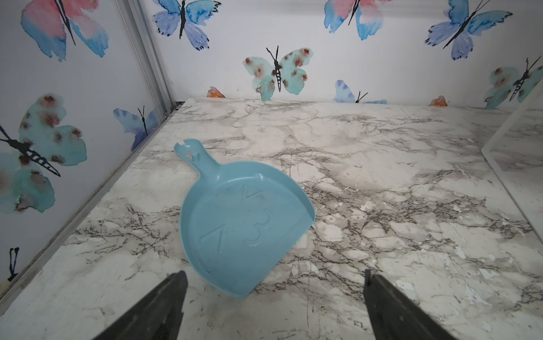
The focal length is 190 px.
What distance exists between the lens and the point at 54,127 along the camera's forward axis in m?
0.272

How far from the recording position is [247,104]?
444mm

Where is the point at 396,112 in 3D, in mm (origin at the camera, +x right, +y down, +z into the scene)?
(279, -129, 433)

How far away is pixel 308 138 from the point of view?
0.348 m

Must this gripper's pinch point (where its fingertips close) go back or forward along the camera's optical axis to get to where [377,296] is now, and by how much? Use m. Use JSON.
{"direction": "back", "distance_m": 0.019}

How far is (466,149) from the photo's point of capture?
13.29 inches

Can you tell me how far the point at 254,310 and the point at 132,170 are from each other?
248mm

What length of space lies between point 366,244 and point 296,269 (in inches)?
3.25

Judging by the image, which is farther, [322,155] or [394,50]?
[394,50]

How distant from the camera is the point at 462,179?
0.932 ft

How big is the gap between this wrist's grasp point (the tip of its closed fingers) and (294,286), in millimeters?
96

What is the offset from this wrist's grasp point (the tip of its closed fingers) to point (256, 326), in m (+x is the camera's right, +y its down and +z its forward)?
(-0.014, 0.066, 0.059)

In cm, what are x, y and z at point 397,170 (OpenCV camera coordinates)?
(18.9, -0.3, 29.3)

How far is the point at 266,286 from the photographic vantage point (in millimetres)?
175

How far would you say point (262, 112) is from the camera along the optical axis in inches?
16.36

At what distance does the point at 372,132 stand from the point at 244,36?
1.040 feet

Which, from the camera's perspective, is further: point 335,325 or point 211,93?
point 211,93

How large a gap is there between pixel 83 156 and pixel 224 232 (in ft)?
0.948

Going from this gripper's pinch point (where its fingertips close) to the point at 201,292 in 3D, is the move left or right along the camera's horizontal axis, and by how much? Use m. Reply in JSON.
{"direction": "left", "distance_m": 0.065}

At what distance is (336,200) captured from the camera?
0.818 feet

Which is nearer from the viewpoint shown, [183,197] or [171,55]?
[183,197]

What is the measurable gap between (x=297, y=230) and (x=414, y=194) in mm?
174

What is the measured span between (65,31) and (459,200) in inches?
23.69

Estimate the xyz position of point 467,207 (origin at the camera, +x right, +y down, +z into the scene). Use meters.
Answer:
(0.251, 0.041, 0.247)

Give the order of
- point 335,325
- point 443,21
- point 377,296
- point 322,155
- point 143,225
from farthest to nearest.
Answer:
point 443,21, point 322,155, point 143,225, point 335,325, point 377,296

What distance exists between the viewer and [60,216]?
0.278 metres

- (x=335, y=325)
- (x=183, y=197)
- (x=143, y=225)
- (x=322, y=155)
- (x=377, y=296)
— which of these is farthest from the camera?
(x=322, y=155)
